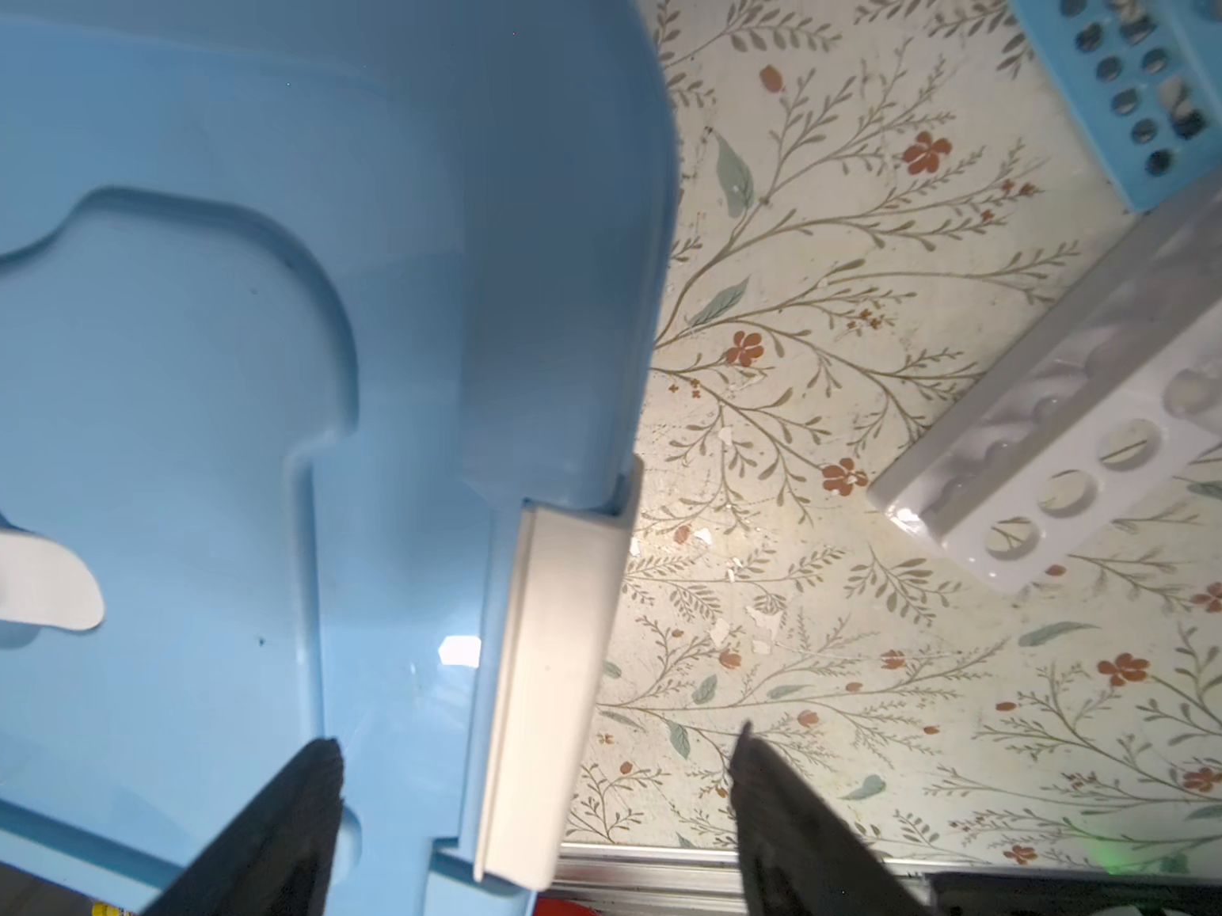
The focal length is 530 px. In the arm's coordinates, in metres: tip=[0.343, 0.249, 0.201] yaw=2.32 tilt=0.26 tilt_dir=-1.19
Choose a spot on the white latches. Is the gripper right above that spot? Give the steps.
White latches: pixel (557, 658)
Where the gripper would land: (543, 722)
Error right in the image ≈ 0.003 m
Error up in the image ≈ 0.015 m
Image right, in the arm's axes = (cos(yaw), sin(yaw)) = (cos(2.32), sin(2.32)) = (-0.681, 0.732)
Image up, in the arm's axes = (-sin(yaw), cos(yaw)) = (-0.732, -0.681)
Move = error right · image right + error up · image up = 0.003 · (-0.681, 0.732) + 0.015 · (-0.732, -0.681) = (-0.013, -0.008) m
New position = tip + move = (0.343, 0.249) + (-0.013, -0.008) = (0.330, 0.241) m
Distance to move = √((-0.013)² + (-0.008)²) = 0.015 m
Lined up (within 0.02 m)? 0.015 < 0.02, so yes
